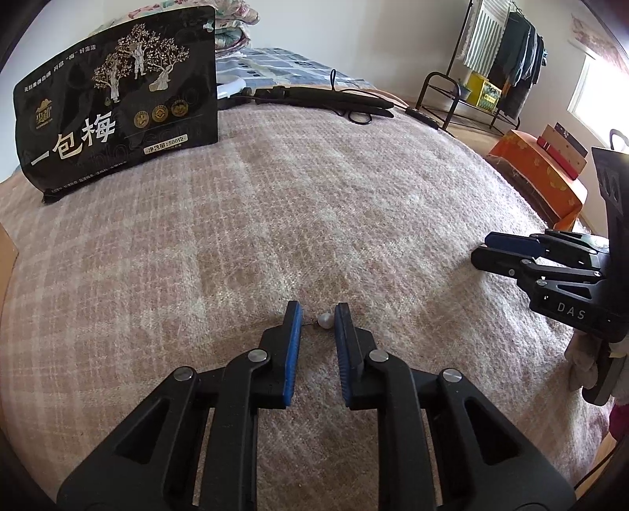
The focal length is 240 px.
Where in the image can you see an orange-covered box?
(539, 177)

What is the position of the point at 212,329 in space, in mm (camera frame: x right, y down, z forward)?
(-52, 40, 108)

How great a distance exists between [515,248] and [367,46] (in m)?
1.76

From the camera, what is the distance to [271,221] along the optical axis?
0.16 metres

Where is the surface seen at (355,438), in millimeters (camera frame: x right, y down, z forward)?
(18, 87, 85)

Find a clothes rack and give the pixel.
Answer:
[503, 59]

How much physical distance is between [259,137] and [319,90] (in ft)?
0.49

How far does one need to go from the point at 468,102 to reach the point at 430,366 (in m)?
2.18

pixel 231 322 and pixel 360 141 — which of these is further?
pixel 360 141

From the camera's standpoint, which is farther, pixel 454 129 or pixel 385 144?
pixel 454 129

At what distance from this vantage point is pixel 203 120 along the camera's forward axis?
0.630 ft

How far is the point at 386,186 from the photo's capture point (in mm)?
202

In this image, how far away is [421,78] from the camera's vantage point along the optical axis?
1.55m

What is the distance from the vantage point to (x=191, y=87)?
6.44 inches

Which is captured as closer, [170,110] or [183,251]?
[183,251]

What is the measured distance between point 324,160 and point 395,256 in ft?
0.38

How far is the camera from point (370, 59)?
1.31 metres

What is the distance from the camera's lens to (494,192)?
245mm

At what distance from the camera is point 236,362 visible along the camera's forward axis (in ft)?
0.23

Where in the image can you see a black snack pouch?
(118, 106)
